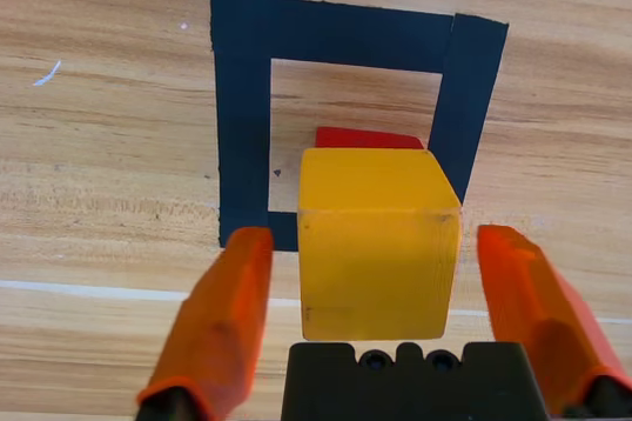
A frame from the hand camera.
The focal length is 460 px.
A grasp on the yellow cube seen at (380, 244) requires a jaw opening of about 3.9 cm.
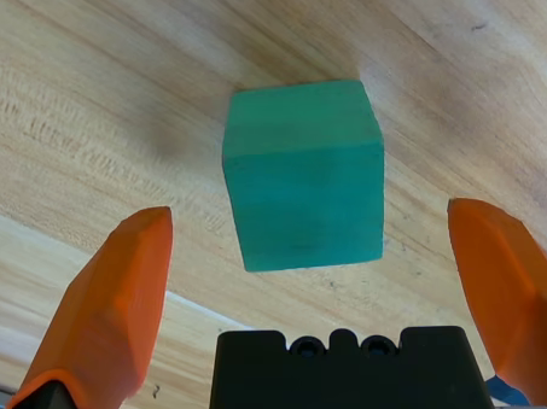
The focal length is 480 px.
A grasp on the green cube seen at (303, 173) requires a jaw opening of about 4.0 cm.
